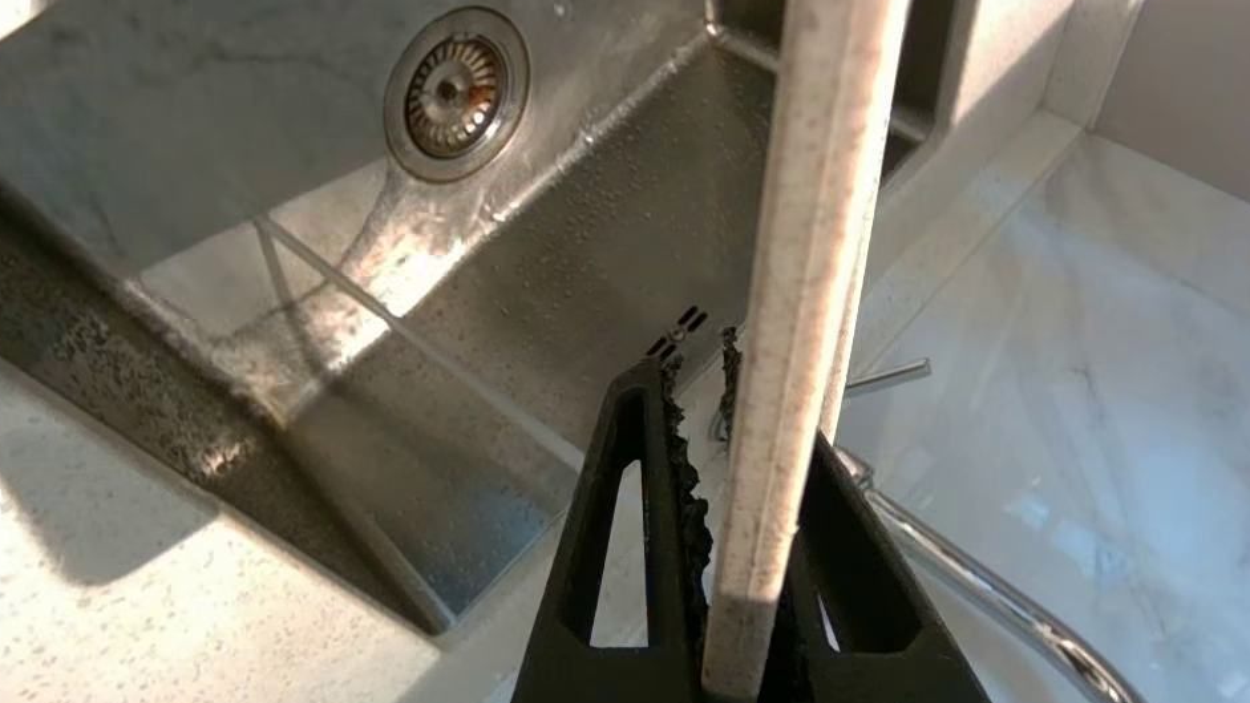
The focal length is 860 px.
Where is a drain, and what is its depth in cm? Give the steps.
Position in the image: (461, 73)
Edge pixels: (406, 169), (506, 20)
Span in pixels = sqrt((506 - 406)^2 + (169 - 20)^2) = 179 px
True span ≈ 11.4 cm
Distance from the camera = focal length * true span / span in pixels = 860 * 11.4 / 179 = 54.8 cm
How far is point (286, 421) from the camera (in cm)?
57.5
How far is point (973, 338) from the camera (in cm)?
65.9
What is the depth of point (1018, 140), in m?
0.723
